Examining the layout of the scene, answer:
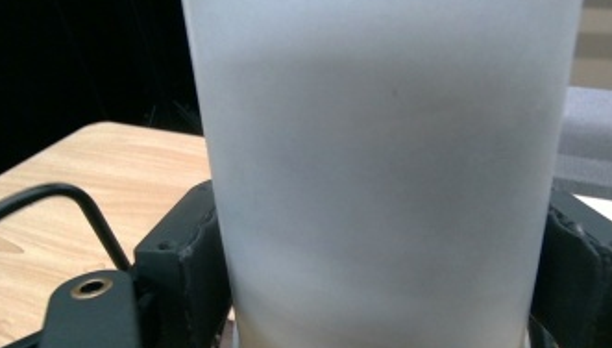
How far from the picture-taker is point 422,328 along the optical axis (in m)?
0.061

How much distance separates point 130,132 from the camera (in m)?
0.491

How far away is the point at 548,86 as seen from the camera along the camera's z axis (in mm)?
50

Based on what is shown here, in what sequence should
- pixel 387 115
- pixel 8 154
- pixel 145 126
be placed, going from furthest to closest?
pixel 145 126 → pixel 8 154 → pixel 387 115

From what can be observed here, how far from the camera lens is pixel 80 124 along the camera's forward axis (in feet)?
4.057

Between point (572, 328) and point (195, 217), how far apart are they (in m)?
0.076

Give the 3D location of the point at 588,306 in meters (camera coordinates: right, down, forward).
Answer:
(0.051, 0.024, 0.067)

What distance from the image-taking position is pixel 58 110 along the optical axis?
1.171 metres

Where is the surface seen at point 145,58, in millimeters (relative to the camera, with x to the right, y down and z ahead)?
(-504, -364, 1312)

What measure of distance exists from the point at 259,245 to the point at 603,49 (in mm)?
1427

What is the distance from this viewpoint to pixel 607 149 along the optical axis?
4.886ft

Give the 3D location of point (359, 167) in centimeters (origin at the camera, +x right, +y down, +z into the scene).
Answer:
(0.7, -0.1, 5.1)

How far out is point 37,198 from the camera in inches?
6.68

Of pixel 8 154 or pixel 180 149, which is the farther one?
pixel 8 154

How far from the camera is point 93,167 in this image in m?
0.432

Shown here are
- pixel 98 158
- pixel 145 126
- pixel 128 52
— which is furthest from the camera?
pixel 145 126

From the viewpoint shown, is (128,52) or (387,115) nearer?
(387,115)

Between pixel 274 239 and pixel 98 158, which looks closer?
pixel 274 239

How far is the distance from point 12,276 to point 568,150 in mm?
1745

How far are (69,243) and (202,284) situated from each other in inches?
12.37

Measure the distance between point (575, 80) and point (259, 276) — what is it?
1.444 m

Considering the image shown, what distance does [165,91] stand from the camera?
139.2 cm
